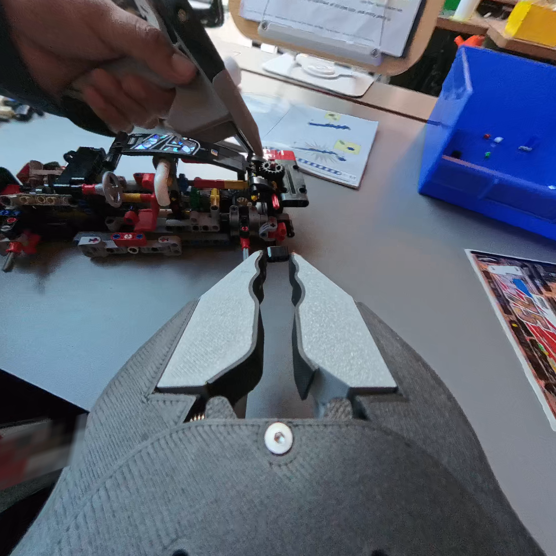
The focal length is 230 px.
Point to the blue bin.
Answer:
[493,168]

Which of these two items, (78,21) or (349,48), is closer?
(78,21)

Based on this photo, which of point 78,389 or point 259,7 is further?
point 259,7

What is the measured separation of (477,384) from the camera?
0.165m

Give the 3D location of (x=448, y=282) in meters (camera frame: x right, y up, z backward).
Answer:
(0.158, -0.004, -0.216)

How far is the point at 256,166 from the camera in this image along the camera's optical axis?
0.182 meters

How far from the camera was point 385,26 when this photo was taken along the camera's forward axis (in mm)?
374

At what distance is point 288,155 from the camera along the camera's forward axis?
209mm

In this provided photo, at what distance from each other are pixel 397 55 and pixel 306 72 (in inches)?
7.68

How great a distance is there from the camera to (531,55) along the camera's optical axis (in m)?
1.134

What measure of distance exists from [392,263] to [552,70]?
43.5cm

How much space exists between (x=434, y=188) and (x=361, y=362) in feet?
0.977

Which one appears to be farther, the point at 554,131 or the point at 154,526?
the point at 554,131

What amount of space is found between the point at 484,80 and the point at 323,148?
31.0 cm

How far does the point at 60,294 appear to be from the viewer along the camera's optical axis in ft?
0.545

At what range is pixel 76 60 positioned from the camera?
170 mm

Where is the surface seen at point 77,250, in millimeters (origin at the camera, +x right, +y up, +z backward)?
(-162, 23, -188)

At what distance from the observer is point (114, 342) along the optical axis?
6.01 inches
